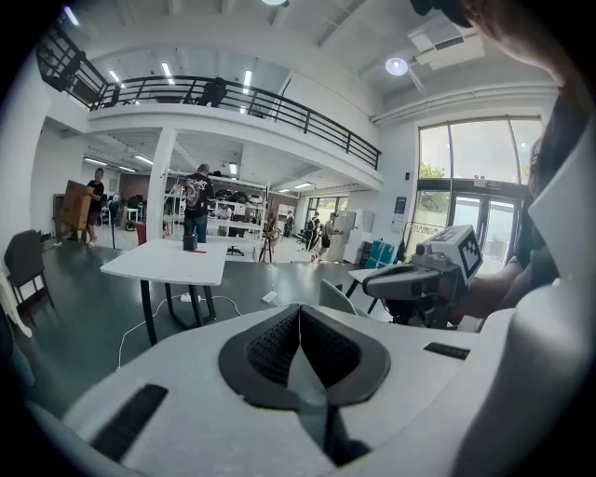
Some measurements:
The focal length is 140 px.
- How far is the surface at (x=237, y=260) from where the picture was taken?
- 309.7 centimeters.
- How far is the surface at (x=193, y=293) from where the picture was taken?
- 71.7 centimeters.
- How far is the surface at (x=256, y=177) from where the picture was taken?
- 557.4 centimeters.
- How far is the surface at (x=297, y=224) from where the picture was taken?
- 611.5 centimeters.
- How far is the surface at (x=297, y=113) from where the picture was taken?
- 265.3 centimeters.
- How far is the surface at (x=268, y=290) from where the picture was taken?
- 199.9 centimeters.
